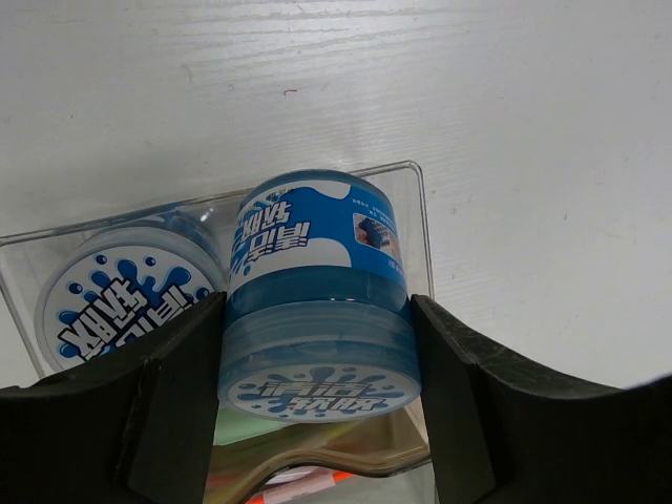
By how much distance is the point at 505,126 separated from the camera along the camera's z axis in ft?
0.787

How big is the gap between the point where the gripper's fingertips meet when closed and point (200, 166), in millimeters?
104

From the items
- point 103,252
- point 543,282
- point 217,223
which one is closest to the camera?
point 103,252

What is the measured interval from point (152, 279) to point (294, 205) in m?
0.053

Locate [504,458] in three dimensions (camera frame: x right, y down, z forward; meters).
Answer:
(0.027, 0.033, 0.067)

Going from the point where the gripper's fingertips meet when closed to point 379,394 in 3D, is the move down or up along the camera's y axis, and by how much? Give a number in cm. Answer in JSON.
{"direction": "down", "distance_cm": 2.5}

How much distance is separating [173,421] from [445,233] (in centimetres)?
20.0

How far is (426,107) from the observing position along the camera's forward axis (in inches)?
8.81

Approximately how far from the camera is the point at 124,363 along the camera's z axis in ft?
0.275

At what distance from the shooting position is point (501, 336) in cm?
29.7

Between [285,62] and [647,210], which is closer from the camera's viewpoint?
[285,62]

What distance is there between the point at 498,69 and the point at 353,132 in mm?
90

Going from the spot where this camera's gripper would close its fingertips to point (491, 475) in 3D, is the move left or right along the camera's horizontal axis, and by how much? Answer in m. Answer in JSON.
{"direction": "right", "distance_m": 0.033}

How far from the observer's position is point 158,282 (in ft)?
0.448

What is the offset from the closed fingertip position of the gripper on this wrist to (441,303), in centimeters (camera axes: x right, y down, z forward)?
(7.4, 1.4, 12.3)

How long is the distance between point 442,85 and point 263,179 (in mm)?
110

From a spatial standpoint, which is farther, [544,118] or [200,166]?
[544,118]

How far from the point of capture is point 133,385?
2.93 inches

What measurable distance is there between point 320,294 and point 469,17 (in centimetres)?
18.5

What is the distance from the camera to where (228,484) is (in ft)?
0.717

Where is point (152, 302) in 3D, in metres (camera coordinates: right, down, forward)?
(-0.063, 0.015, 0.138)

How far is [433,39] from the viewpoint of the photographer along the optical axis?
21.2 centimetres

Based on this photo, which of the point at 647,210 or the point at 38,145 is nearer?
the point at 38,145

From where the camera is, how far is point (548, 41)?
0.749 feet

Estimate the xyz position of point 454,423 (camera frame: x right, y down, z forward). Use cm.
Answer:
(2.7, 3.8, 9.5)

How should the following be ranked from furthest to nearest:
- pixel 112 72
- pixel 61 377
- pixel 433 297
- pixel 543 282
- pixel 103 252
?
pixel 543 282 > pixel 433 297 > pixel 112 72 > pixel 103 252 > pixel 61 377

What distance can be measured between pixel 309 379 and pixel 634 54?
0.910ft
